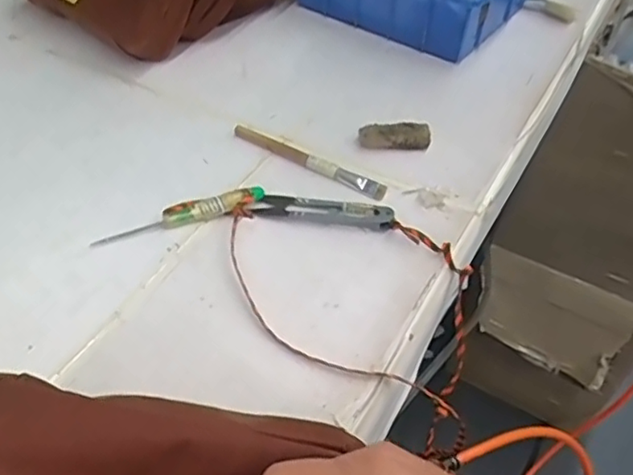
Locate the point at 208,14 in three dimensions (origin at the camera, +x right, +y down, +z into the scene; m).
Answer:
(-0.098, -0.202, 0.563)

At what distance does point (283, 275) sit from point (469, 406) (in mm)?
894

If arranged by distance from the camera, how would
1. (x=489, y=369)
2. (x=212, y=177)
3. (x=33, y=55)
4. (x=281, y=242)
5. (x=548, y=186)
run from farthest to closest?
1. (x=489, y=369)
2. (x=548, y=186)
3. (x=33, y=55)
4. (x=212, y=177)
5. (x=281, y=242)

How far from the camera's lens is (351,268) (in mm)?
397

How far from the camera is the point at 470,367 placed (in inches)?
44.44

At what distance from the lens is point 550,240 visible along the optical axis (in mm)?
857

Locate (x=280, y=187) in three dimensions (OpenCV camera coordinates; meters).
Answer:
(-0.026, -0.036, 0.451)

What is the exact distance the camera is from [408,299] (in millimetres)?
379

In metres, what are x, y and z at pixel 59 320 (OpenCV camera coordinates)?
(-0.154, 0.050, 0.371)

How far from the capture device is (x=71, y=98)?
0.536 m

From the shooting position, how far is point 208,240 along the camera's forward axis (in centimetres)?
41.1

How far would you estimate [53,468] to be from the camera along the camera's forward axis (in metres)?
0.235

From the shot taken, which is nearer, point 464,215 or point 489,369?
point 464,215

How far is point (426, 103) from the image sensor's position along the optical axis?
523 millimetres

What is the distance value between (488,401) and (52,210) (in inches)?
37.11

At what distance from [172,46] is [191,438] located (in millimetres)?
412

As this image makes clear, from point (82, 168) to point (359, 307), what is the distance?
0.247 metres

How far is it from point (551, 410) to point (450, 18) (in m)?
0.811

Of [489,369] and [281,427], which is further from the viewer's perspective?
[489,369]

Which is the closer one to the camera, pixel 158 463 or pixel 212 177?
pixel 158 463

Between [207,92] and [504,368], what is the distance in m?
0.763

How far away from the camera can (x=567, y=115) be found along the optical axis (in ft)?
2.361

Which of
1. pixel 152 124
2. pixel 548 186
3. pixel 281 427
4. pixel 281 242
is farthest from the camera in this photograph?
pixel 548 186
